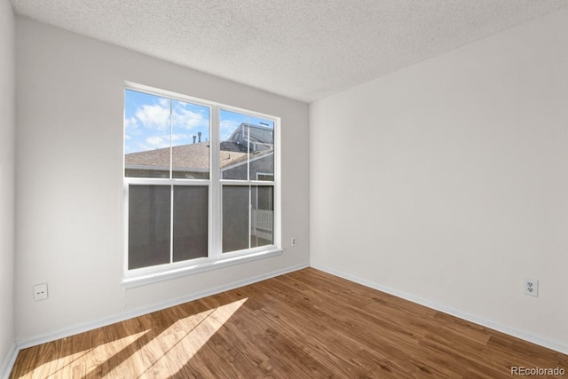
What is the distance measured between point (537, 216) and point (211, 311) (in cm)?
293

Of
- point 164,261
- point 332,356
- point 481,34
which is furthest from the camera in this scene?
point 164,261

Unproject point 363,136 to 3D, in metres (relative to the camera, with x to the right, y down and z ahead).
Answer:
(1.01, -0.67, 3.32)

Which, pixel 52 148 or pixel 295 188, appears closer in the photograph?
pixel 52 148

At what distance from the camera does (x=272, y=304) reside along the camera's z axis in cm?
274

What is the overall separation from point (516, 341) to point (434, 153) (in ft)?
5.59

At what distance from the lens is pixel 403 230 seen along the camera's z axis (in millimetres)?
2914

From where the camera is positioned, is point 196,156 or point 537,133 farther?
point 196,156

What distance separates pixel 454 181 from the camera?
2.51m

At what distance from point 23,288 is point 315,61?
321 cm

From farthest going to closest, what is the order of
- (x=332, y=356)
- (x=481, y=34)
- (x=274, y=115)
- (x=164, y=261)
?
1. (x=274, y=115)
2. (x=164, y=261)
3. (x=481, y=34)
4. (x=332, y=356)

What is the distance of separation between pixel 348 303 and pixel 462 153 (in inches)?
73.5

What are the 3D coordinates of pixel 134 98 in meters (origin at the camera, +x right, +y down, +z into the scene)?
(-1.50, -0.91, 2.63)

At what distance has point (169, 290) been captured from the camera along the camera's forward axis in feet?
8.89

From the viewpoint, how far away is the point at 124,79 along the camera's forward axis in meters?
2.46

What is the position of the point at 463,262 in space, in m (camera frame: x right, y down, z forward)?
(1.68, 0.68, 2.45)

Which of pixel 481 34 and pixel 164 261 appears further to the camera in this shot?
pixel 164 261

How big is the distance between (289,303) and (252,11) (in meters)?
2.68

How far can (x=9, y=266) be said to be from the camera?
6.08 ft

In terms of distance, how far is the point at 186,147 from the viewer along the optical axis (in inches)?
116

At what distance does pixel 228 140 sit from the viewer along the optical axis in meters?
3.29

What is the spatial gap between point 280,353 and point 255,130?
8.61 ft

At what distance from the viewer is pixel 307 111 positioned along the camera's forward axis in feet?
13.4
